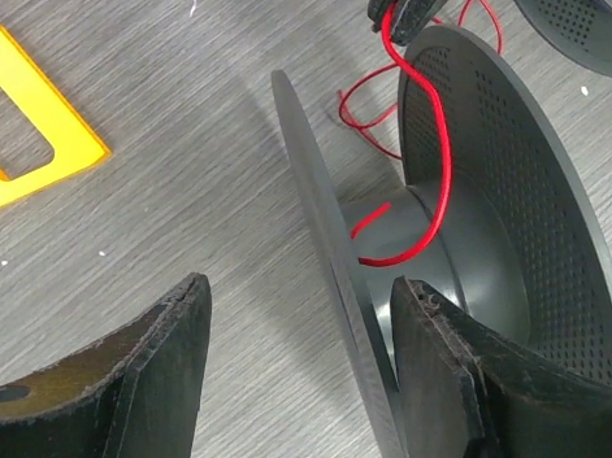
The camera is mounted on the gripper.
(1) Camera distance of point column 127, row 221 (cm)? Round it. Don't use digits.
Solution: Thirty-three centimetres
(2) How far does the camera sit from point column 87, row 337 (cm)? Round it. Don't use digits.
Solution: Thirty-three centimetres
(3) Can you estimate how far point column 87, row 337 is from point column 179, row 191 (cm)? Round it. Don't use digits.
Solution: Ten centimetres
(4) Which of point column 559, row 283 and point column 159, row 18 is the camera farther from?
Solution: Point column 159, row 18
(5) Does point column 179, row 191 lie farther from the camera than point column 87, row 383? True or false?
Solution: True
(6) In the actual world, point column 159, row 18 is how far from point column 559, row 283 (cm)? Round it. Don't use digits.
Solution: Twenty-six centimetres
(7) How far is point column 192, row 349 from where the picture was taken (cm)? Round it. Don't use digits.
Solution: Twelve centimetres
